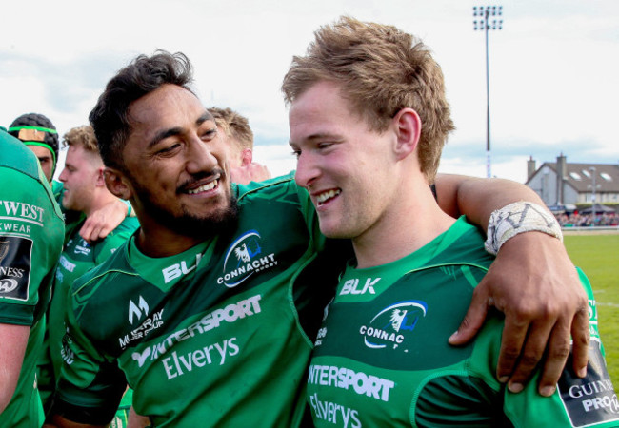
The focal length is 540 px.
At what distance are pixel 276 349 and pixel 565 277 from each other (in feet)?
3.65

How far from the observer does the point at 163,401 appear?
221 centimetres

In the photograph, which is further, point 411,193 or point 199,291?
point 199,291

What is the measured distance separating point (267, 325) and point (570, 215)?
65.1m

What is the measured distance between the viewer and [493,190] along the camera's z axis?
74.3 inches

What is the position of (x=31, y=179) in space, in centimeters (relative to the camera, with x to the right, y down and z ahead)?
(-109, -14, 213)

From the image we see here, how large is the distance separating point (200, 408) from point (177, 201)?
85 centimetres

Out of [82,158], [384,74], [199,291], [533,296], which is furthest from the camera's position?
[82,158]

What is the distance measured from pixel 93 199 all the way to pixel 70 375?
2289 millimetres

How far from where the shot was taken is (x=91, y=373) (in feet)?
7.97

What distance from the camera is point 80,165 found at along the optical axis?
14.9ft

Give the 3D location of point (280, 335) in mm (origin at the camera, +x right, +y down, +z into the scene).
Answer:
(-113, 472, 2104)

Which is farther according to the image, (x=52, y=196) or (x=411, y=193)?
(x=52, y=196)

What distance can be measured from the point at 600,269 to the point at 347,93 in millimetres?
17256

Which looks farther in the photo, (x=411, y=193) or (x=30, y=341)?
(x=30, y=341)

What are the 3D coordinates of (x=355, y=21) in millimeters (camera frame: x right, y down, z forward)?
(165, -690, 1937)

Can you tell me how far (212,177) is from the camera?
90.4 inches

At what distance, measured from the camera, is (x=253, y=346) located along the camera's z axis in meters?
2.10

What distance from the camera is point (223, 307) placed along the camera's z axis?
7.14 ft

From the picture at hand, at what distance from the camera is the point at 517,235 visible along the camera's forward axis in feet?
5.05

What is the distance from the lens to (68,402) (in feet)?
8.11

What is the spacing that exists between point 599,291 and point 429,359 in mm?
12840

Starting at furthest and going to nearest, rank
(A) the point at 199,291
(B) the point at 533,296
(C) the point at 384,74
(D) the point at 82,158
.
(D) the point at 82,158 → (A) the point at 199,291 → (C) the point at 384,74 → (B) the point at 533,296
